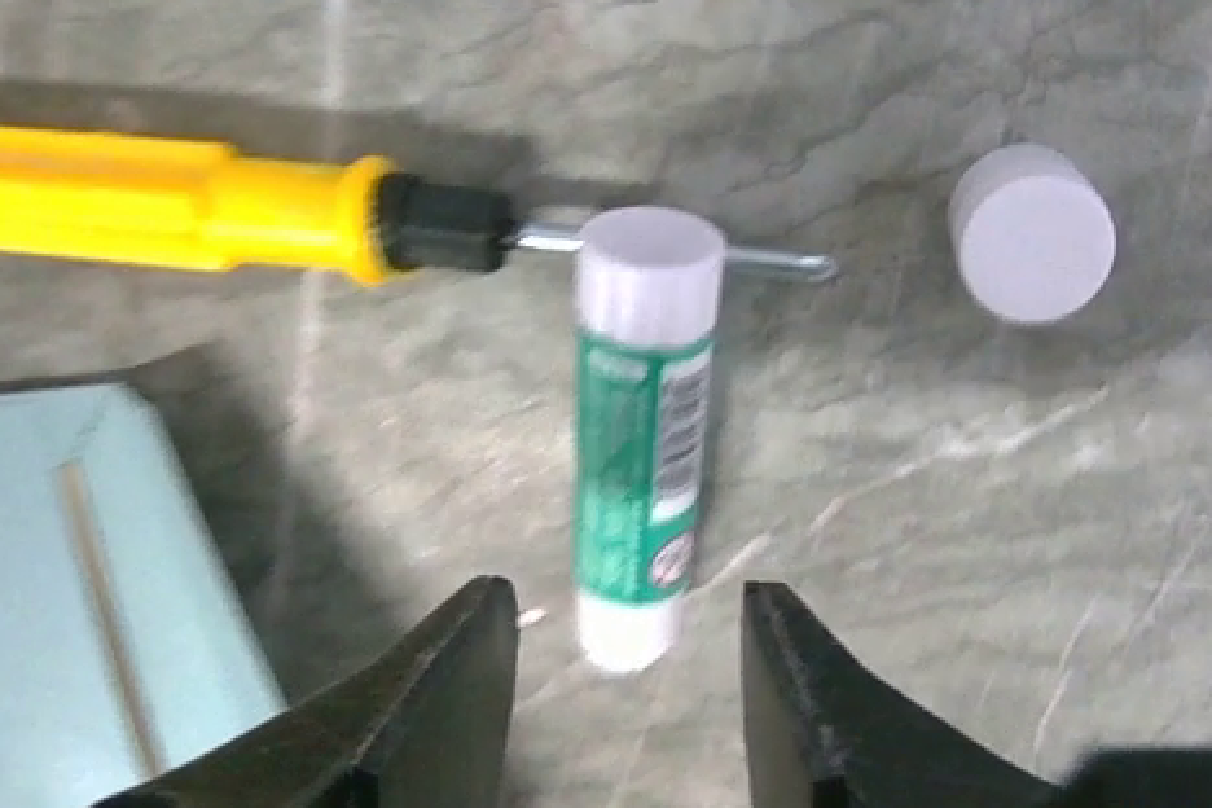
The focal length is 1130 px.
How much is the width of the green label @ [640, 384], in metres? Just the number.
0.019

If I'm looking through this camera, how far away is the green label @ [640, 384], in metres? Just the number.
0.160

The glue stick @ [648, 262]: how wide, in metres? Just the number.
0.019

